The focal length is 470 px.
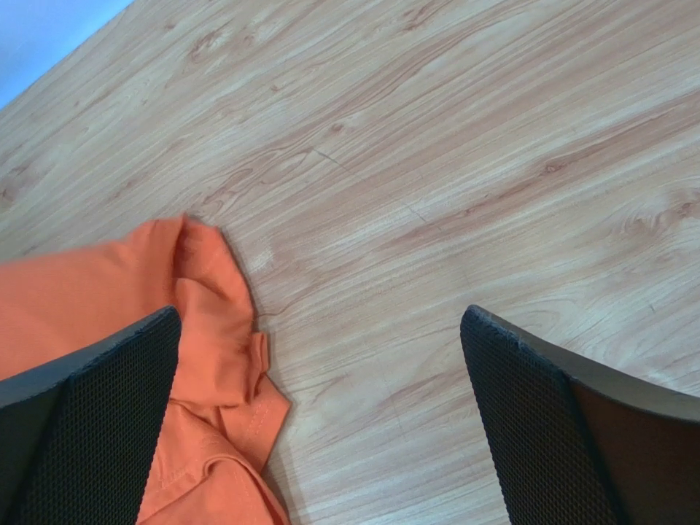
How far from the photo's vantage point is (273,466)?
305 mm

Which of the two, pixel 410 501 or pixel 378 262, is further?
pixel 378 262

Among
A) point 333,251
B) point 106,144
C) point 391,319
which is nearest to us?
point 391,319

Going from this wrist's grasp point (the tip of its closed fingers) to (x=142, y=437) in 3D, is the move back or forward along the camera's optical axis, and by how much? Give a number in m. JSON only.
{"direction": "back", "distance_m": 0.032}

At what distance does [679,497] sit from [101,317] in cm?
38.6

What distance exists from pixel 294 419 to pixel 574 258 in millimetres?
198

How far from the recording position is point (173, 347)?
0.464ft

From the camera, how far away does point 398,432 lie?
0.920 feet

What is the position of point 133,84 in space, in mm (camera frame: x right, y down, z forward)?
(-238, -195, 500)

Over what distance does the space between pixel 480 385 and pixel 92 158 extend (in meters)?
0.497

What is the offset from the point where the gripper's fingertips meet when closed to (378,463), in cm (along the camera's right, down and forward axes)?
(2.5, 10.2, 13.0)

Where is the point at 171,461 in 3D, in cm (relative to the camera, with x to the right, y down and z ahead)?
(-13.0, 14.5, 33.3)

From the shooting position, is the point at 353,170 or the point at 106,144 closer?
the point at 353,170

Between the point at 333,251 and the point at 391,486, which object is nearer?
the point at 391,486

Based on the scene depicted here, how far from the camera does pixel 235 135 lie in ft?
1.344

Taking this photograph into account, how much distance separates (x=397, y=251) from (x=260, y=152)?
15.7 cm

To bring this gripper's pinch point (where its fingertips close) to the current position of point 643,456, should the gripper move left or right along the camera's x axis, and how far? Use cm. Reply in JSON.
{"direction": "right", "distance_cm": 5.0}

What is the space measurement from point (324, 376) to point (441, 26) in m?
0.270

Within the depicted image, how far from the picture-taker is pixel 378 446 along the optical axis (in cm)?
28.2

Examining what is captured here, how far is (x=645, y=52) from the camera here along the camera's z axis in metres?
0.286

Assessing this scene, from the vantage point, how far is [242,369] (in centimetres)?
31.7

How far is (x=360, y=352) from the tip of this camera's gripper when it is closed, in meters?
0.161

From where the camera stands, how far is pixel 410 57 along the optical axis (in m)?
0.357

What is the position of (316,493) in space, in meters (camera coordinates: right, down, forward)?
(-0.021, 0.143, 0.289)

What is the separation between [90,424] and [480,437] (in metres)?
0.219

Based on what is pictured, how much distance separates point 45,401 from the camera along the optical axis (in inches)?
3.07

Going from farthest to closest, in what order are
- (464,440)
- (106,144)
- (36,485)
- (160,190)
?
(106,144), (160,190), (464,440), (36,485)
